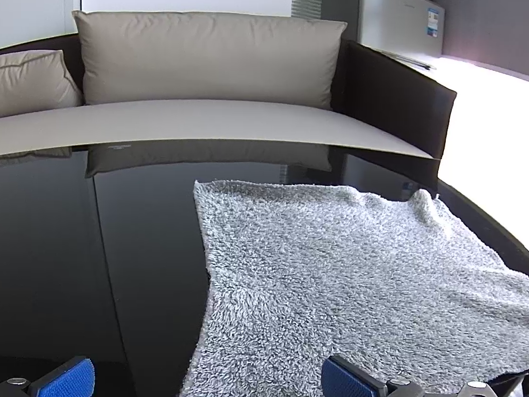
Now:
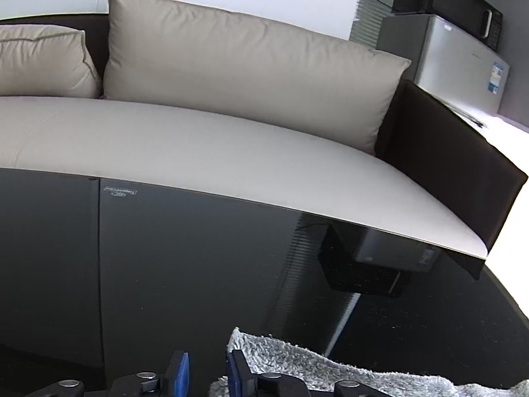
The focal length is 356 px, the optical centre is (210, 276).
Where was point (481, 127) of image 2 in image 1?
[427, 68]
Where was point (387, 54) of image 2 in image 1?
[325, 21]
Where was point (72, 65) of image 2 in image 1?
[56, 81]
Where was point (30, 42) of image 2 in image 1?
[16, 67]
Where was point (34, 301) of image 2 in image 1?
[77, 197]
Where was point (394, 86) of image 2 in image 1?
[336, 47]
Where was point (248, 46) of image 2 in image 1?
[202, 38]
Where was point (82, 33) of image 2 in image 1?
[60, 52]
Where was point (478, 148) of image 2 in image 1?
[416, 83]
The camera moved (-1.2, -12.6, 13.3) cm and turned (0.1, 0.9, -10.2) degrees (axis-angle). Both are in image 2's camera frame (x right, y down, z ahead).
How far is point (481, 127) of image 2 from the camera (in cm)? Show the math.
In image 1: (427, 68)
Lens distortion: too large to triangulate
Depth: about 109.6 cm
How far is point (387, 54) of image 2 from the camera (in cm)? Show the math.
In image 1: (325, 21)
Lens distortion: too large to triangulate
Depth: about 89.1 cm
